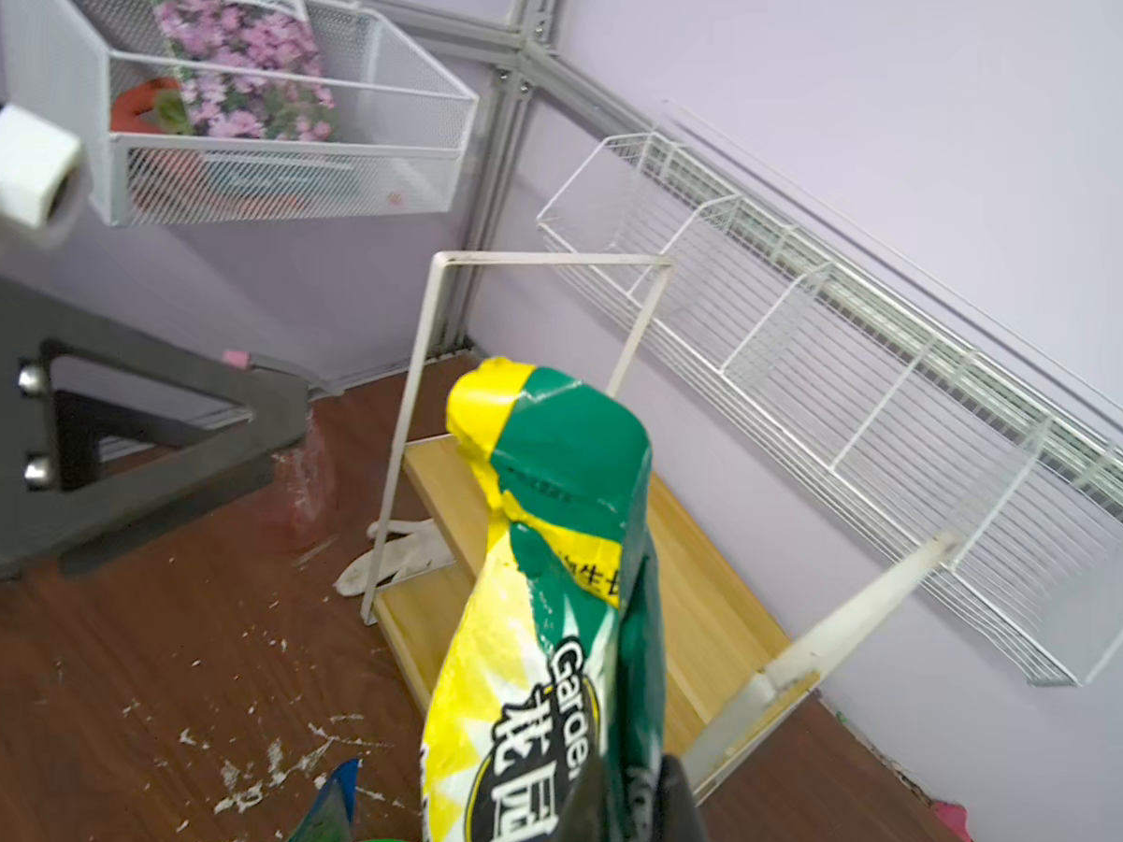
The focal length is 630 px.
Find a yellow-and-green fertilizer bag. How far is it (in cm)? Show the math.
Position in the image: (558, 465)
Edges: (436, 685), (663, 702)
Size in the image = √((663 − 436)² + (702 − 685)²) = 228 px
True size ≈ 3.7 cm
Distance from the camera = focal length × true size ÷ size in the image = 630 × 3.7 ÷ 228 = 10.2 cm
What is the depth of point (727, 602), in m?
0.487
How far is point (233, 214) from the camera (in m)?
0.430
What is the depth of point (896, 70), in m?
0.522
